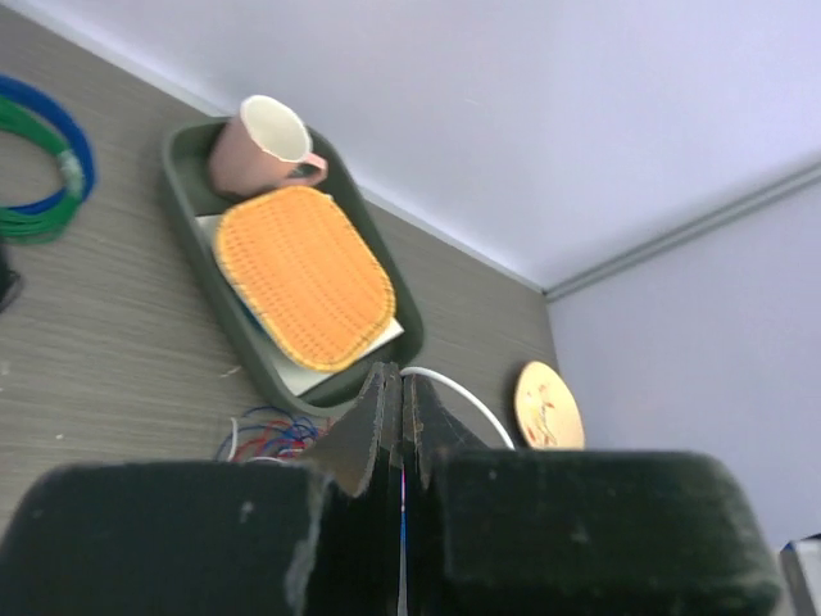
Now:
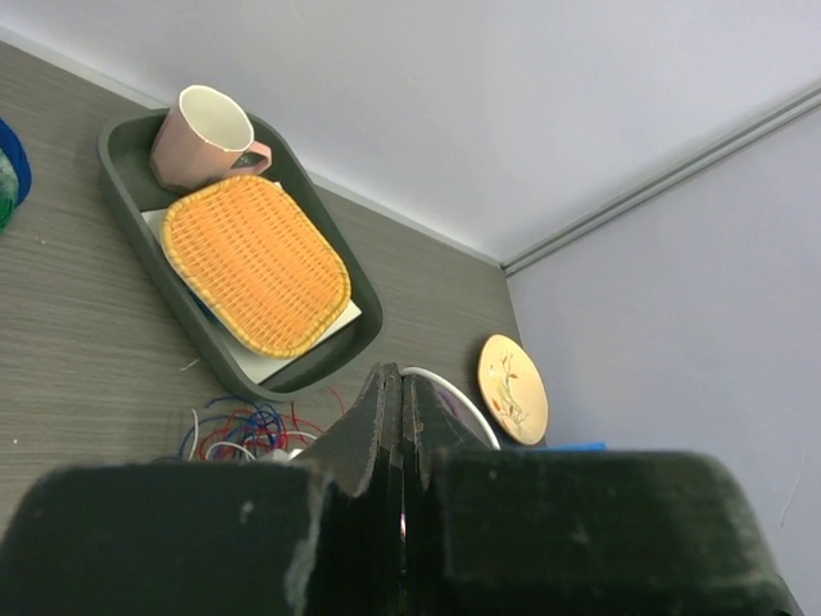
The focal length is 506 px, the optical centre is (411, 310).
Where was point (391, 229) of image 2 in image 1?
[436, 247]
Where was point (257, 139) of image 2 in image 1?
[312, 151]
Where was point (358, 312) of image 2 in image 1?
[400, 330]
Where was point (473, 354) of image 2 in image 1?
[511, 380]
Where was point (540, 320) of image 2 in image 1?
[580, 349]
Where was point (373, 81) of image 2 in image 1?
[431, 99]
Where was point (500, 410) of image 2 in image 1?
[536, 439]
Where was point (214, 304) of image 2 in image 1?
[261, 313]
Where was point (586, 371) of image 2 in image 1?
[627, 406]
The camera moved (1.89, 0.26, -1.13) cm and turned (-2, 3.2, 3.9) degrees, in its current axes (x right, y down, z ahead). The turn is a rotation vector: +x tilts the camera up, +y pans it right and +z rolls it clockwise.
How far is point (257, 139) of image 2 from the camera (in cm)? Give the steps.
Same point in image 1: (312, 151)
Lens distortion: small
Without the rotation = (312, 151) rotated by (2, -3.2, -3.9) degrees = (269, 137)
Parallax in x = 269 - 257 = 12 px
Pixels from centre = 269 - 411 = -142 px
Depth = (focal length * move right - pixels from centre * move ahead) / parallax = (506 * 1.89 - (-142) * (-1.13)) / 12 = (956.34 - 160.46) / 12 = 795.88 / 12 = 66.3 cm
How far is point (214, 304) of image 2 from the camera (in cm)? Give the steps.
Same point in image 1: (261, 313)
Lens distortion: small
Without the rotation = (261, 313) rotated by (2, -3.2, -3.9) degrees = (230, 307)
Parallax in x = 230 - 214 = 16 px
Pixels from centre = 230 - 411 = -181 px
Depth = (focal length * move right - pixels from centre * move ahead) / parallax = (506 * 1.89 - (-181) * (-1.13)) / 16 = (956.34 - 204.53) / 16 = 751.81 / 16 = 47.0 cm
